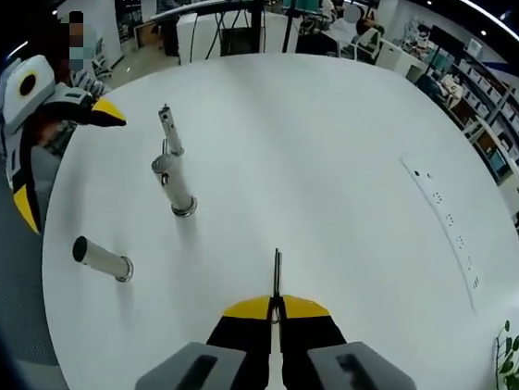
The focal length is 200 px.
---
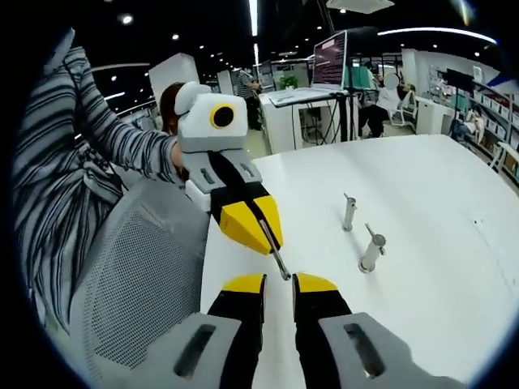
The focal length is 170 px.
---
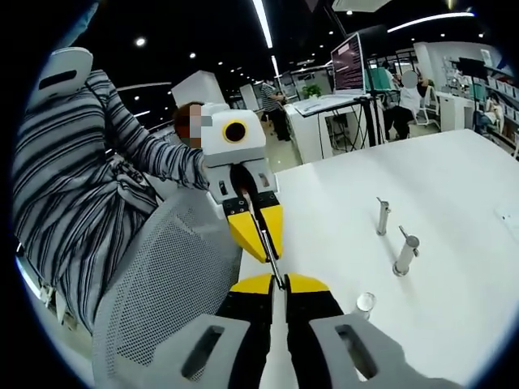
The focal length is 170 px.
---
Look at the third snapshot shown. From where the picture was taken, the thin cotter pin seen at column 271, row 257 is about 13 centimeters away.
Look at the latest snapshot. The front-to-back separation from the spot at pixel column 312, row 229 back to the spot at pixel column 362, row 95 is 13 centimeters.
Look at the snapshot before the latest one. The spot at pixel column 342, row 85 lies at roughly 45 centimeters from the camera.
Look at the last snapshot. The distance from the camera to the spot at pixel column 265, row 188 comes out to 18 centimeters.
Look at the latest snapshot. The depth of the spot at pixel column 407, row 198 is 28 centimeters.
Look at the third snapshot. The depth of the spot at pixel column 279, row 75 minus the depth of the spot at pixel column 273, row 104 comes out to 76 centimeters.
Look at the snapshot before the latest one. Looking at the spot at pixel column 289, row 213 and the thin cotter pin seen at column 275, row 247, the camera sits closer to the thin cotter pin seen at column 275, row 247.
